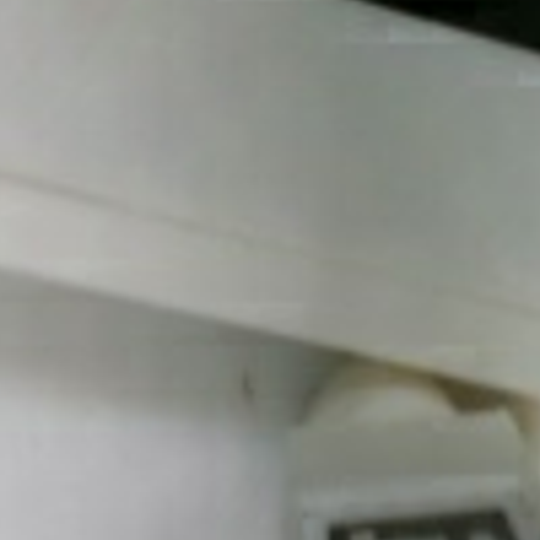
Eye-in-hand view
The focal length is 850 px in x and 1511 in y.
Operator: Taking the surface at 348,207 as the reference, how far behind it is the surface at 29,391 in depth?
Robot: 3 cm
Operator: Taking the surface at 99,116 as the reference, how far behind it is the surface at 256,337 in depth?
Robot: 3 cm
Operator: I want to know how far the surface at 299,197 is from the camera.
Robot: 11 cm
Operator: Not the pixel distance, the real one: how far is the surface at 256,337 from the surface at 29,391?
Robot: 4 cm
